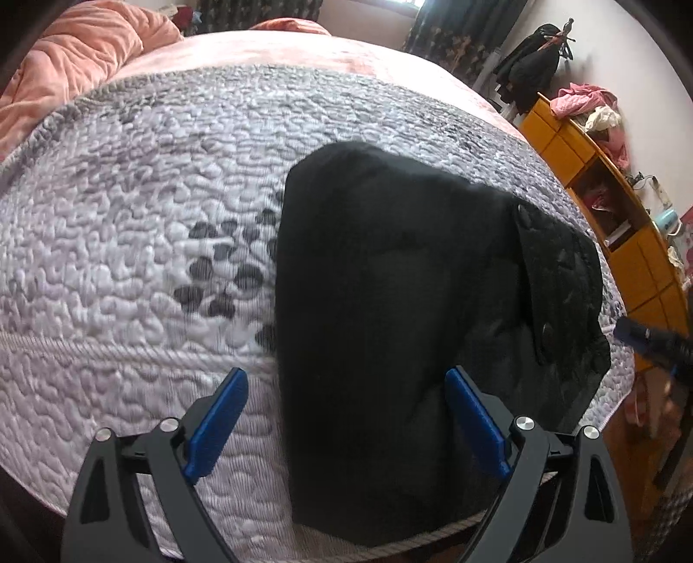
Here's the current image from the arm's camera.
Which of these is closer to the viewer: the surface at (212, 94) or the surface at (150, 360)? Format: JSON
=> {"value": "surface at (150, 360)"}
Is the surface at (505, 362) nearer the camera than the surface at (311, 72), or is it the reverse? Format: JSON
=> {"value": "surface at (505, 362)"}
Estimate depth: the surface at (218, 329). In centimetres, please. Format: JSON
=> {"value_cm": 17.6}
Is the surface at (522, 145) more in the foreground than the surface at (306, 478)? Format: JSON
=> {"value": false}
